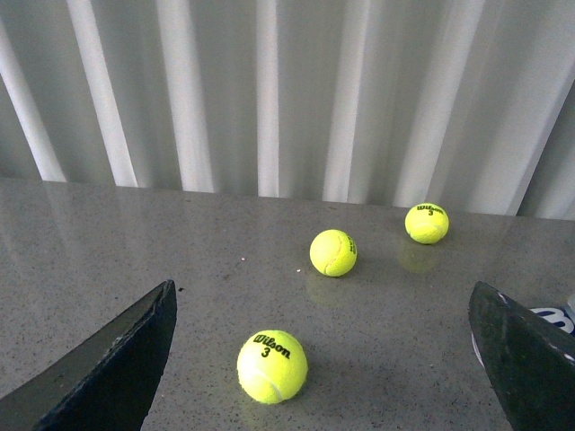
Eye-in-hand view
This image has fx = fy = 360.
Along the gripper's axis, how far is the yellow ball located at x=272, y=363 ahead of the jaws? 137 mm forward.
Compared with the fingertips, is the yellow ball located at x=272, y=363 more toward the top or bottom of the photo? The yellow ball located at x=272, y=363 is closer to the bottom edge than the fingertips.
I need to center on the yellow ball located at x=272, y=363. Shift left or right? Left, judging by the image.
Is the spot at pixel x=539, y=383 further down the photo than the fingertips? Yes.
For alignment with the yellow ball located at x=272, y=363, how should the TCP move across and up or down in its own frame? The gripper should go 22 mm left and 202 mm down.
